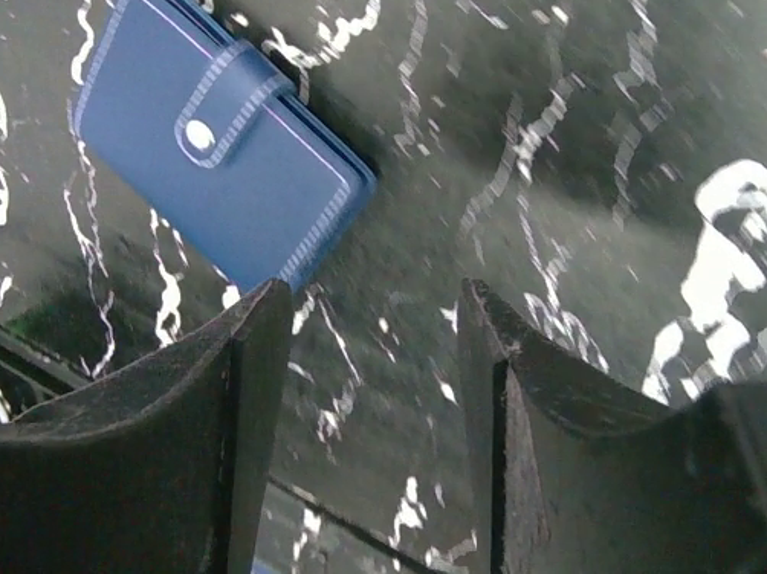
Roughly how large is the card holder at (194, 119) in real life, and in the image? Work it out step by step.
True size ≈ 10.6 cm
Edges: (103, 34), (330, 247)
Apparent size = √((330 - 103)² + (247 - 34)²) = 311 px
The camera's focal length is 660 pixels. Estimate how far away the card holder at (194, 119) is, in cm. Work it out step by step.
Depth = focal length · true size / apparent size = 660 · 10.6 / 311 = 22.5 cm
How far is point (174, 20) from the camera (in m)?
0.211
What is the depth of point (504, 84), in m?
0.193
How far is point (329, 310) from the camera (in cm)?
25.6
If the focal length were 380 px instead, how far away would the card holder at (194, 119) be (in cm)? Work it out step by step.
Depth = focal length · true size / apparent size = 380 · 10.6 / 311 = 13.0 cm
